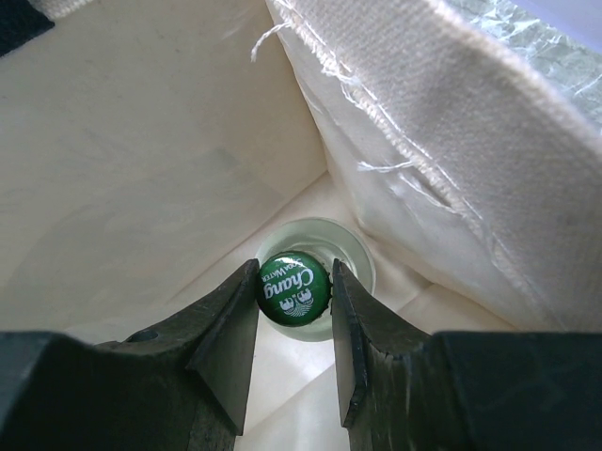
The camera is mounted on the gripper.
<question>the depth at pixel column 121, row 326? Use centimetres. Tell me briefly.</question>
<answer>Seen from the camera, pixel column 121, row 326 lies at a depth of 28 centimetres.</answer>
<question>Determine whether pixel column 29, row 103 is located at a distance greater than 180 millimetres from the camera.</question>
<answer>no</answer>
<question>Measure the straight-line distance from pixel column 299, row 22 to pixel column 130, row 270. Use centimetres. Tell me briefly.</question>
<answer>A string stretched from pixel column 299, row 22 to pixel column 130, row 270 would measure 20 centimetres.</answer>
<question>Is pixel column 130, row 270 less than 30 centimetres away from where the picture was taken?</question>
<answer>yes</answer>
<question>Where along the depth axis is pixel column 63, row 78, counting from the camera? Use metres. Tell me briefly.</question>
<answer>Pixel column 63, row 78 is at a depth of 0.09 metres.</answer>
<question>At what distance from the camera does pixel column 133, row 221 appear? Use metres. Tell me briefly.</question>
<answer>Pixel column 133, row 221 appears at a camera distance of 0.18 metres.</answer>
